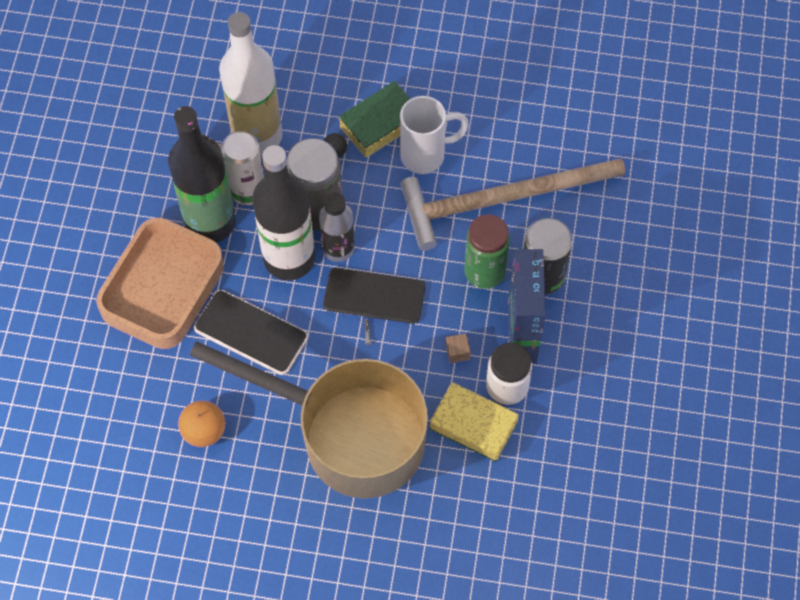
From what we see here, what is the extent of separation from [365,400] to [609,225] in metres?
0.45

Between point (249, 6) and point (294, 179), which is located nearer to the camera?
point (294, 179)

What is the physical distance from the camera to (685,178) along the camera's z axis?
2.49m

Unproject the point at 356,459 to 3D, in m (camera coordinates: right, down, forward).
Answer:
(-0.060, 0.221, 2.303)

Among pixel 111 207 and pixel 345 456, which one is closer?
pixel 345 456

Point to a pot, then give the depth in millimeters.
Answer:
(350, 421), 2326 millimeters

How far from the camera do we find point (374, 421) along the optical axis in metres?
2.33

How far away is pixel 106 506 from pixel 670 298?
852mm

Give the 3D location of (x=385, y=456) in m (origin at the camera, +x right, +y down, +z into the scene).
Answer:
(-0.020, 0.217, 2.305)

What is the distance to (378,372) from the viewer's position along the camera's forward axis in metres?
2.29

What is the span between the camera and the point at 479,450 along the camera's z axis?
2.29m

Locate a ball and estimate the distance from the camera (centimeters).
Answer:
(337,143), 247.4 centimeters

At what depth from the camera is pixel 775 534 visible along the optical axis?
7.413 ft

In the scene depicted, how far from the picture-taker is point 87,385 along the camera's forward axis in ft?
7.73

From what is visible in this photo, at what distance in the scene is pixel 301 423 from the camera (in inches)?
87.74

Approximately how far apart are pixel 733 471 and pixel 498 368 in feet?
1.18

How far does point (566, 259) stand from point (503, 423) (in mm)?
246

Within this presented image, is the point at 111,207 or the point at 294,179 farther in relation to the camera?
the point at 111,207

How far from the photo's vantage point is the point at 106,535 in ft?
7.43
